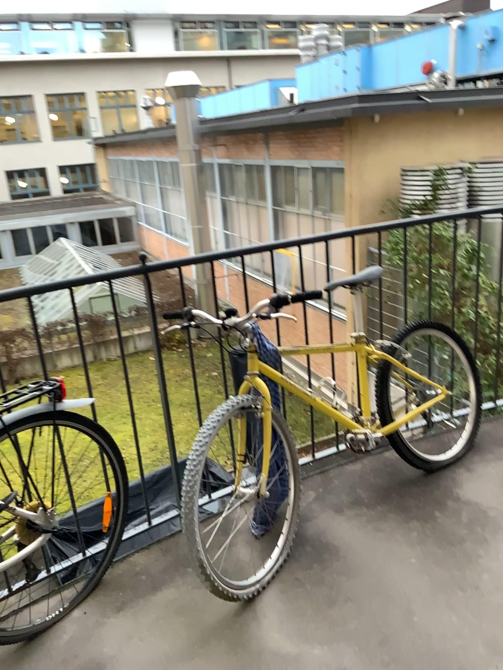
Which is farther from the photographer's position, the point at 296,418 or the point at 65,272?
the point at 296,418

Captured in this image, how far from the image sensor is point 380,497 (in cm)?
217

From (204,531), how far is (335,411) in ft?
2.11

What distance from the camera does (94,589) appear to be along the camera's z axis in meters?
1.83

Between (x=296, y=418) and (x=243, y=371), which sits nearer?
(x=243, y=371)

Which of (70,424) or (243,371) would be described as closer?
(70,424)

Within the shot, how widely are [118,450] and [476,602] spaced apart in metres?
1.24

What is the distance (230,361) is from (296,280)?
1.58 ft

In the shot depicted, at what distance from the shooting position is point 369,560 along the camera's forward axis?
1.87 meters

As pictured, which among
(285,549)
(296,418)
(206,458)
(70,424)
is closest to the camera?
(70,424)

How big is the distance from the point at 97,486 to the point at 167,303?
0.65m

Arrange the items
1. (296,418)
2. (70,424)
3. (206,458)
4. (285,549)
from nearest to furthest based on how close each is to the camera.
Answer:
(70,424) → (285,549) → (296,418) → (206,458)

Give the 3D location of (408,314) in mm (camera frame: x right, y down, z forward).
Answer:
(686, -59, 2412)

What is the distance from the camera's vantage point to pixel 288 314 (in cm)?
206

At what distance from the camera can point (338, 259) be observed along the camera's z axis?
2.27 m

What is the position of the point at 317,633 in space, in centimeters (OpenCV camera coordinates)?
(19, 89, 162)

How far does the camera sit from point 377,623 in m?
1.64

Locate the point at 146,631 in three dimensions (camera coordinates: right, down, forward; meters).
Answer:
(-0.31, 0.91, 1.67)

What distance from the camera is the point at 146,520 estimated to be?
2.02 meters

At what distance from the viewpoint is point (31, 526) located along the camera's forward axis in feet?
5.55

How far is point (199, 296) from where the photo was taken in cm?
201

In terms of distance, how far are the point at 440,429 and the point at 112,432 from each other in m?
1.49

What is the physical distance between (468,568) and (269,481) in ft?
2.35
